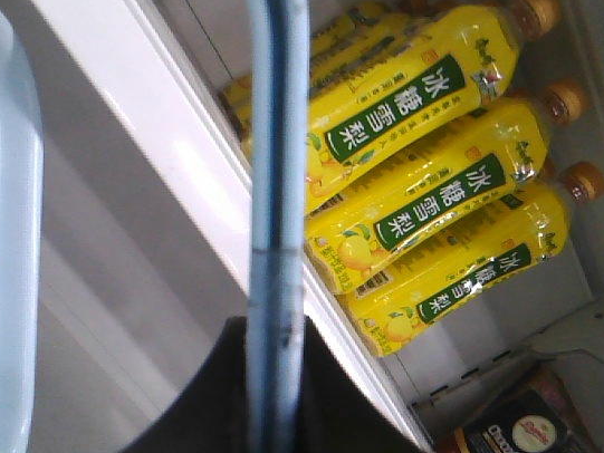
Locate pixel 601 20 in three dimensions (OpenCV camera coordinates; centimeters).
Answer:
(23.4, -16.2, 44.3)

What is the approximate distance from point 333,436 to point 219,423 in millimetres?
15

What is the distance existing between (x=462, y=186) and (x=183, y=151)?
21.5 cm

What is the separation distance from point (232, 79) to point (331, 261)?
22.4cm

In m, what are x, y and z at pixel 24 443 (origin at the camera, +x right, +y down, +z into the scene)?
(-0.122, 0.096, 0.240)

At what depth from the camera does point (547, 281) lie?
713 mm

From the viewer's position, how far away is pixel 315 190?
34.3 centimetres

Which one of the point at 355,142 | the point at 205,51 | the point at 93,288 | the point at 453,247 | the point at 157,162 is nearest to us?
the point at 157,162

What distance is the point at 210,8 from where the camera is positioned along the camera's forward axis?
1.741 ft

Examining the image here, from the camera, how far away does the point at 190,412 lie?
0.08m

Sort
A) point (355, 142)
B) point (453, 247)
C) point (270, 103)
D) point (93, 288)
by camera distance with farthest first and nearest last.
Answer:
point (93, 288), point (453, 247), point (355, 142), point (270, 103)

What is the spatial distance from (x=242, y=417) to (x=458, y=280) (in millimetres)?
367

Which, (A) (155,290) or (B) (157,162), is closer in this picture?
(B) (157,162)

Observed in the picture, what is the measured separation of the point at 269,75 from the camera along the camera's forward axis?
3.32 inches

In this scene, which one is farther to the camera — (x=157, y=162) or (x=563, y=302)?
(x=563, y=302)

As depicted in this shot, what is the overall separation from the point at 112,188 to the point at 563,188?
44.3 cm

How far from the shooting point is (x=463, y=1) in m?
0.56

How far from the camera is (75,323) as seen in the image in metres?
0.63

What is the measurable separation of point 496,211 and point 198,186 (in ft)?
0.86

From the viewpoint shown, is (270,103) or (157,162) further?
(157,162)

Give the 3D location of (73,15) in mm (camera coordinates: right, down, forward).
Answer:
(-83, -77, 196)

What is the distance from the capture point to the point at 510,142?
0.38 metres

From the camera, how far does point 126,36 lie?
0.673 ft
